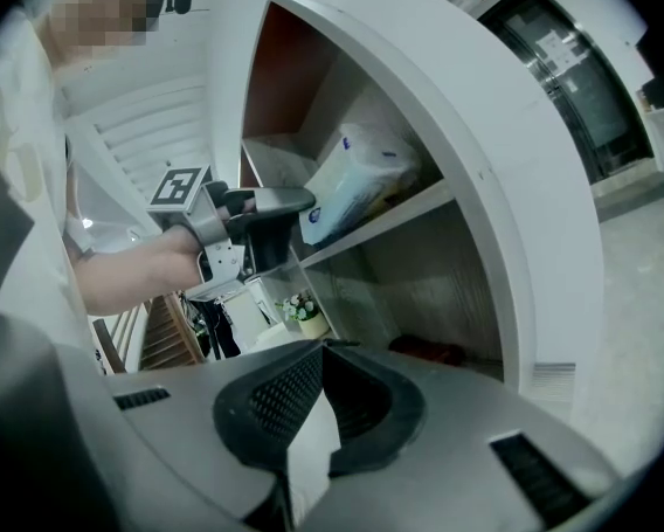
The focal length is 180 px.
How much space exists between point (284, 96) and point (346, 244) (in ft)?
0.95

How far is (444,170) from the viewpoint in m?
0.07

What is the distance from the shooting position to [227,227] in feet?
0.58

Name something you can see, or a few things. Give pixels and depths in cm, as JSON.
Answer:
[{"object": "pack", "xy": [358, 184], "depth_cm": 14.3}]

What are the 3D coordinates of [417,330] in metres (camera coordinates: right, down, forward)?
(0.172, 0.131, 0.330)

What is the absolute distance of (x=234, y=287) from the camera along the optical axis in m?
0.19

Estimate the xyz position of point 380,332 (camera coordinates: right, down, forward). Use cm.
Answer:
(10.1, 14.0, 35.4)

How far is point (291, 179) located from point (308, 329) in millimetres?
539

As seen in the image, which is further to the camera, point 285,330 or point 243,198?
point 285,330

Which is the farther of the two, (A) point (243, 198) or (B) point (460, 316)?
(B) point (460, 316)

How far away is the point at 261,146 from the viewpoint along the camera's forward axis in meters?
0.28

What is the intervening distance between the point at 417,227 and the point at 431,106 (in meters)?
0.20

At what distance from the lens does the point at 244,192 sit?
17.7 centimetres

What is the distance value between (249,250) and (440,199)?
0.21m

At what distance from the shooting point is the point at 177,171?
0.478 ft

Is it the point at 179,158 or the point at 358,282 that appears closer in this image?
the point at 358,282

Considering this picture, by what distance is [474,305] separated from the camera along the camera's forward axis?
21.7cm

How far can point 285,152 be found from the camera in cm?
31.0
